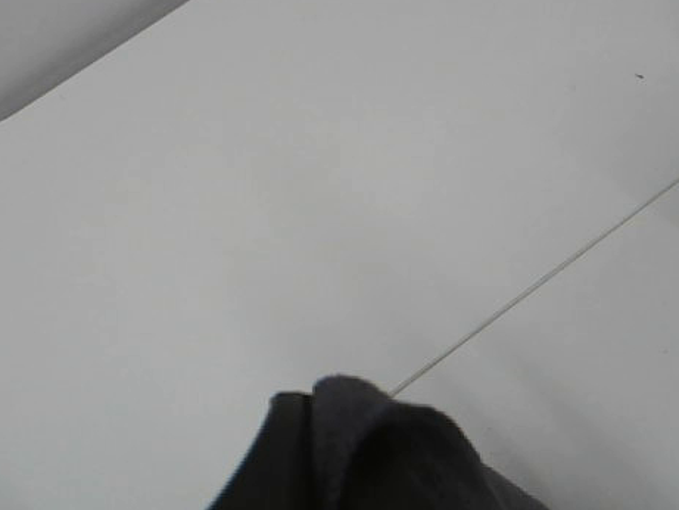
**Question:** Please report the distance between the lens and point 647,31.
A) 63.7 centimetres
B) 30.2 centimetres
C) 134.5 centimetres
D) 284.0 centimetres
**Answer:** A

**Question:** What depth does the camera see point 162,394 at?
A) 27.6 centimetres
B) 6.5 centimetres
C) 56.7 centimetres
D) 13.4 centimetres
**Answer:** C

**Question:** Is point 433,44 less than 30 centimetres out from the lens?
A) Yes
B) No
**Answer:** B

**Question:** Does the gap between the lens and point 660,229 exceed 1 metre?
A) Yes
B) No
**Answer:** B

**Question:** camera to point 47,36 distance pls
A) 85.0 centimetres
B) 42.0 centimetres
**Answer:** A

